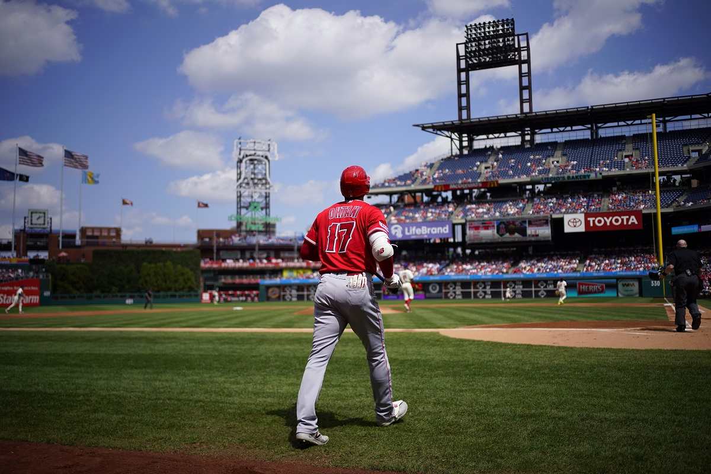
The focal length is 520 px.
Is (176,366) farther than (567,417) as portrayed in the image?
Yes

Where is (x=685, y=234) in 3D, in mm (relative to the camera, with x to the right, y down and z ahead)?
(24887, -201, 39250)

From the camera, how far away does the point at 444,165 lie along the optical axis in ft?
169

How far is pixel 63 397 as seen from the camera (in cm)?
566

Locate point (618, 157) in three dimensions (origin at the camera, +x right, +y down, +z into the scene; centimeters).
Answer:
(2195, -661, 4344)

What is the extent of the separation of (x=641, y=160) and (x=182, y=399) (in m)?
44.5

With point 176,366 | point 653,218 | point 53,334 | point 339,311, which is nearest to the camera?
point 339,311

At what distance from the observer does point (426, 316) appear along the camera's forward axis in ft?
66.1

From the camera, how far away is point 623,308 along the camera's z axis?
73.6 ft

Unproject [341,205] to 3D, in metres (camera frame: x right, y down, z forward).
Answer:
(-0.12, -0.27, 4.49)

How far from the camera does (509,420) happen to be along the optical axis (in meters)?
4.30

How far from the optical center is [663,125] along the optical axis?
44906 mm

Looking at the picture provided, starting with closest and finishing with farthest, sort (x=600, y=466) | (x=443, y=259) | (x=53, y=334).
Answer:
(x=600, y=466) → (x=53, y=334) → (x=443, y=259)

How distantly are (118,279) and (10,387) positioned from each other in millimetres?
49463

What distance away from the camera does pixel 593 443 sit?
3.67m

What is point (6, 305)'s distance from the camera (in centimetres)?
3797

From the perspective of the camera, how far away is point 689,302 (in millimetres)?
10070

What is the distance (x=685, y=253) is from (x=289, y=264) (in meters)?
53.9

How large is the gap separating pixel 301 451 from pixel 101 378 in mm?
4303

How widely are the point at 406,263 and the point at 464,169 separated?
10.6m

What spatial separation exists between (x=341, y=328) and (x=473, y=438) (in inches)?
51.9

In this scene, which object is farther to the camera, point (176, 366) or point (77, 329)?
point (77, 329)

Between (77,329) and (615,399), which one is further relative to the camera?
(77,329)
